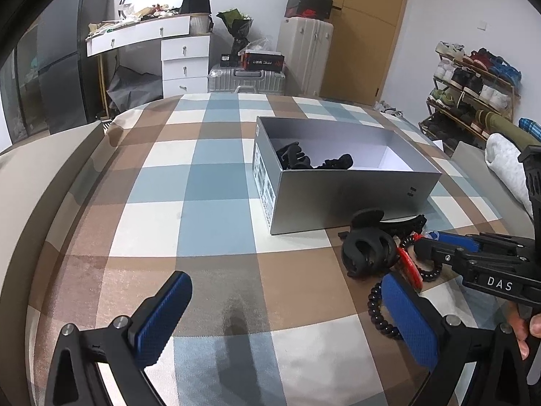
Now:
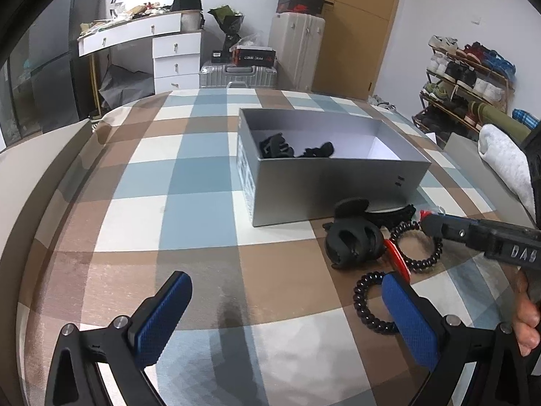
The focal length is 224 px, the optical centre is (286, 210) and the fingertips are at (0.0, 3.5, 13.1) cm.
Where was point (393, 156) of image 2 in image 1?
[406, 167]
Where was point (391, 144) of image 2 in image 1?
[403, 155]
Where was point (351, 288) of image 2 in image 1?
[366, 296]
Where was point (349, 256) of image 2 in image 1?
[364, 265]
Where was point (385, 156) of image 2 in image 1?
[398, 167]
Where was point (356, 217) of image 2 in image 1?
[372, 227]
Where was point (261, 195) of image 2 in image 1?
[281, 205]
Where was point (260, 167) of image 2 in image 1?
[282, 178]
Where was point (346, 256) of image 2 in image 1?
[361, 265]
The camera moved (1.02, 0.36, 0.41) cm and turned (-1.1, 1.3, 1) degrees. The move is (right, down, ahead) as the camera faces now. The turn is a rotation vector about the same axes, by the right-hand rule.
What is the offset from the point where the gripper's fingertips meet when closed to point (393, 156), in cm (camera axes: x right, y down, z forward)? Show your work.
Same point in image 1: (406, 167)
Lens distortion: too large to triangulate
Estimated depth ≈ 24.2 cm
Right of the camera ≈ 12.9 cm
Down from the camera ≈ -6.5 cm
Offset = (right, down, depth) - fingertips = (12.9, -6.5, 24.2) - (0.0, 3.5, 13.1) = (12.9, -10.0, 11.1) cm
Would the fingertips close on that exact spot? no
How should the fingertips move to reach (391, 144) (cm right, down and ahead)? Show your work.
Same point in image 1: (403, 155)
Lens distortion: too large to triangulate
Estimated depth ≈ 24.3 cm
Right of the camera ≈ 12.8 cm
Down from the camera ≈ -8.0 cm
Offset = (right, down, depth) - fingertips = (12.8, -8.0, 24.3) - (0.0, 3.5, 13.1) = (12.8, -11.5, 11.2) cm
Would the fingertips close on that exact spot? no
